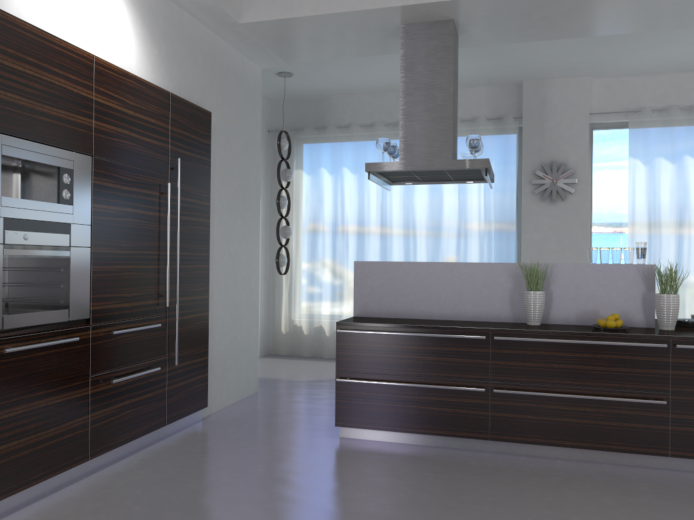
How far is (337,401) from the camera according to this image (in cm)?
437

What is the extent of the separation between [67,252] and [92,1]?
60.7 inches

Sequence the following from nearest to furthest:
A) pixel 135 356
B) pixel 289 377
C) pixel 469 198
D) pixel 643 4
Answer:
1. pixel 135 356
2. pixel 643 4
3. pixel 289 377
4. pixel 469 198

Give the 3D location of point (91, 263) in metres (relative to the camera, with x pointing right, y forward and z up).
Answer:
(-1.51, 3.55, -0.02)

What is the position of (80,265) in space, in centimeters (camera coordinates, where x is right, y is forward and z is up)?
(-153, 346, -3)

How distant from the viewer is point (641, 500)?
331 centimetres

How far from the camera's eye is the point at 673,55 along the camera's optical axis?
20.7ft

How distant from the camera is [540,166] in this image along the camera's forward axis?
283 inches

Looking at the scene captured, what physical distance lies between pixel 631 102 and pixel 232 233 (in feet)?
16.2

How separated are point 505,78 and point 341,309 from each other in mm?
3536

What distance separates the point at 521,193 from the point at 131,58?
16.5 ft

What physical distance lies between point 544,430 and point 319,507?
1.67 meters

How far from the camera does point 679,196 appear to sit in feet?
22.4

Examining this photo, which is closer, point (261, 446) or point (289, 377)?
point (261, 446)

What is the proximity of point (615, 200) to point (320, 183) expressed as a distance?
3.68 meters

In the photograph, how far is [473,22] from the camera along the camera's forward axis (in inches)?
187

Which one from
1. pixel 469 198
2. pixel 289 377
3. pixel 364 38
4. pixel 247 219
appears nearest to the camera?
pixel 364 38

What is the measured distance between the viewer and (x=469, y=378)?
13.5 feet

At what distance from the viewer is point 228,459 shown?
3903mm

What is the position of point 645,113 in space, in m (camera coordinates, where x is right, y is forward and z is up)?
(3.43, 6.90, 1.68)

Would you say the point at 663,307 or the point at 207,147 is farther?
the point at 207,147

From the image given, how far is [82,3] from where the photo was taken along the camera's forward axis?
11.6 ft
